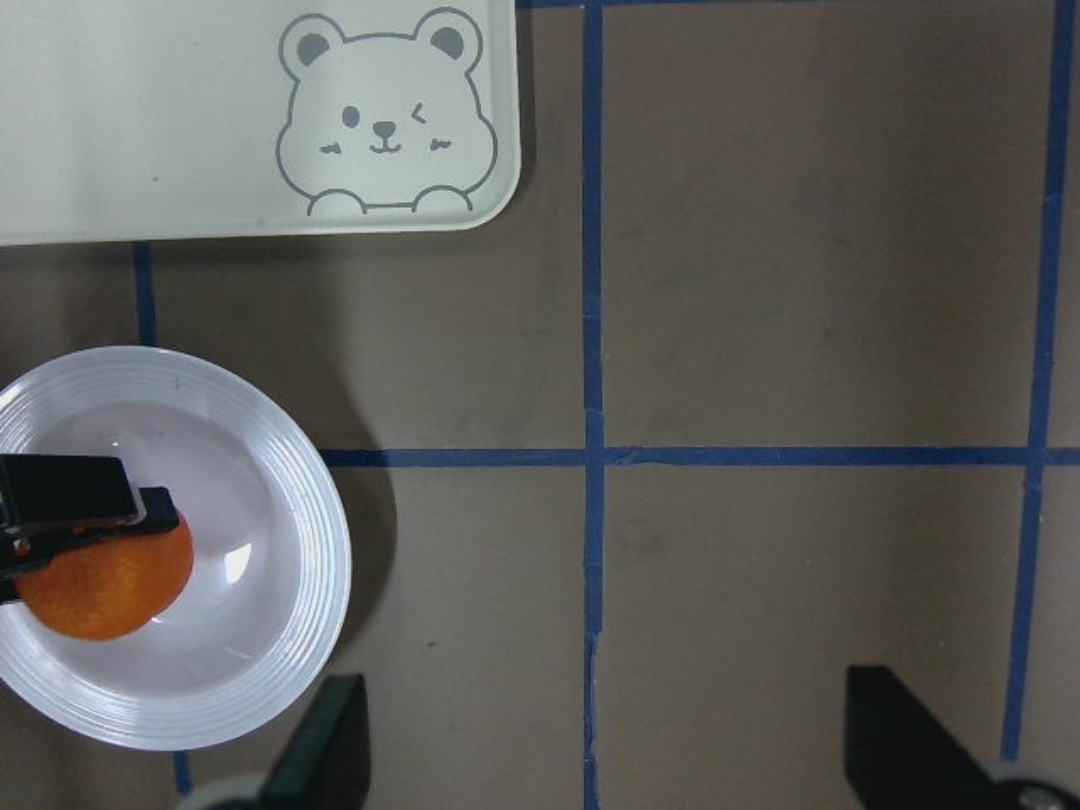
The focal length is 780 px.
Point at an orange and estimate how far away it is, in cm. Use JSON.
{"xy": [98, 591], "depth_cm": 34.8}
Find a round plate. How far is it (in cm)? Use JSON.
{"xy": [245, 640], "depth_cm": 44.0}
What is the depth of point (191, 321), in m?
0.430
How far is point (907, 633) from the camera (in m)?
0.442
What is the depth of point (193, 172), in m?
0.415
